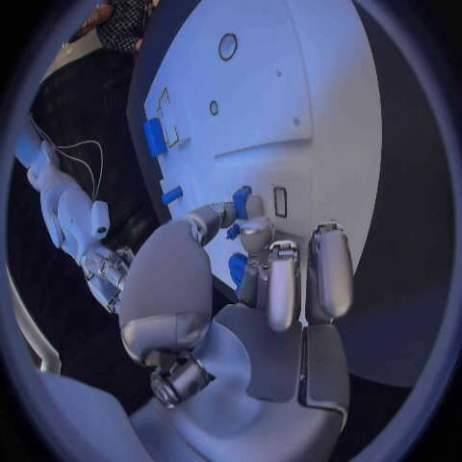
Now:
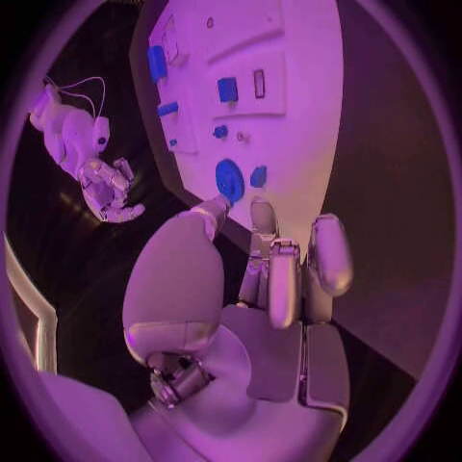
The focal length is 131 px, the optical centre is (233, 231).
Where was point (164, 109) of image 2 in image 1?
[169, 196]
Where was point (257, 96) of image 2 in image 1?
[277, 214]
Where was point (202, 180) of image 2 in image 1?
[212, 261]
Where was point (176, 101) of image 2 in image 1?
[180, 185]
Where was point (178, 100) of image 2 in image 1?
[182, 185]
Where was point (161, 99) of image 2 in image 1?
[163, 174]
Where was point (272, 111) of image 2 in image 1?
[295, 232]
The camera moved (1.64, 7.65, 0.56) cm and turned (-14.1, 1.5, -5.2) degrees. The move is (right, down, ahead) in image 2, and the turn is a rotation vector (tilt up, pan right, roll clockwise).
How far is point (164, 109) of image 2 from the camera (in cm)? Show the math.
In image 1: (169, 196)
Lens distortion: too large to triangulate
Estimated depth ≈ 18.2 cm
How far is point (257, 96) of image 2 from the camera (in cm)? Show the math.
In image 1: (277, 214)
Lens distortion: too large to triangulate
Estimated depth ≈ 11.0 cm
